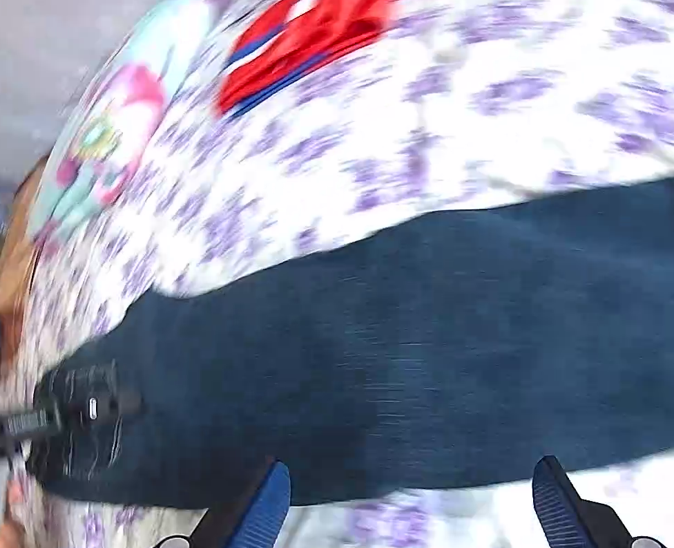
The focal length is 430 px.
Please determine whether the spot at pixel x=206, y=488 is closer to the camera than the spot at pixel x=247, y=224. Return a boolean.

True

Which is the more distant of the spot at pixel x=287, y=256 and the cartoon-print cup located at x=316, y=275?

No cartoon-print cup in this image

